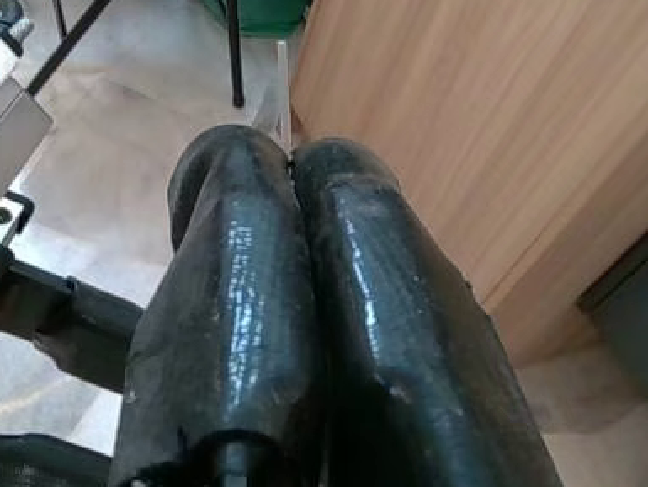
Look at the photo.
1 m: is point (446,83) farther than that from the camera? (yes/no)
no
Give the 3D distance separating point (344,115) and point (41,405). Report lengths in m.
0.597 m or so.
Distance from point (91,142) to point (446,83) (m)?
0.633 m
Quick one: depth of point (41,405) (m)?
Depth: 0.856 m.
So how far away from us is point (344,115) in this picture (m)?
It's about 1.052 m away.
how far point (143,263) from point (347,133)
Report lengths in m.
I get 0.372 m.
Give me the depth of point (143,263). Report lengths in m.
It's roughly 1.020 m from the lens.
